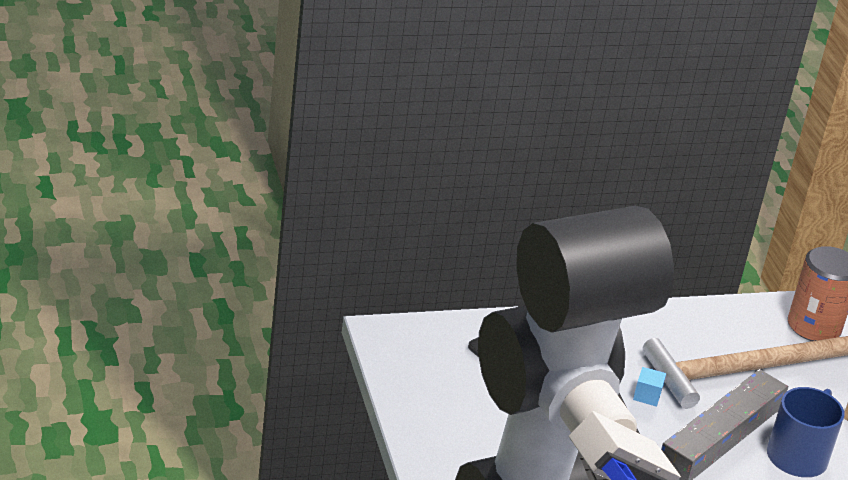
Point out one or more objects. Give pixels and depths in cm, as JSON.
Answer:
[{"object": "box", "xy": [724, 424], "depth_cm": 217.2}, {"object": "hammer", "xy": [734, 363], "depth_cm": 229.9}]

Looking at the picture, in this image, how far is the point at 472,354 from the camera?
2284 millimetres

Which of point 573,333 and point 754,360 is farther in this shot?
point 754,360

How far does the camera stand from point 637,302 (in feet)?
5.45

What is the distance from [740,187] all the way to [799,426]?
2.429 feet

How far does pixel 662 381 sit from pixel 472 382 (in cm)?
23.6

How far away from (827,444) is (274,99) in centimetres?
198.1

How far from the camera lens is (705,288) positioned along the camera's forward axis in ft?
9.55

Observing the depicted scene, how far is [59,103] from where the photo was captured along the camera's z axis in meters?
4.01

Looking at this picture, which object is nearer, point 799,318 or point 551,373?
point 551,373

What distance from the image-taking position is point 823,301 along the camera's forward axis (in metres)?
2.35

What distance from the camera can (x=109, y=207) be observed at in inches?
145.84

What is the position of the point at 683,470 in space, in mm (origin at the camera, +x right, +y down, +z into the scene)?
(306, 272, 2125)

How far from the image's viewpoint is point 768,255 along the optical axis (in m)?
3.73

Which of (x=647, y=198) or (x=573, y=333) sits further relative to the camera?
(x=647, y=198)

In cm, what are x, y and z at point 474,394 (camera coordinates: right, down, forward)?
(6.2, 19.0, 222.1)

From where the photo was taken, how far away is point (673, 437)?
2141 mm

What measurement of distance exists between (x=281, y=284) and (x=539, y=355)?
1.03m
